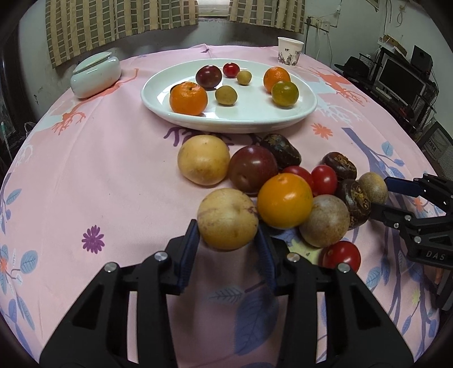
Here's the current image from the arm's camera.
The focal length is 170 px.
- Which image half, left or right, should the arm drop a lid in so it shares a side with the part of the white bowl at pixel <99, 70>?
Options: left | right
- left
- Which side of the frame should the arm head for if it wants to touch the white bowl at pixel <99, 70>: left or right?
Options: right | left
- left
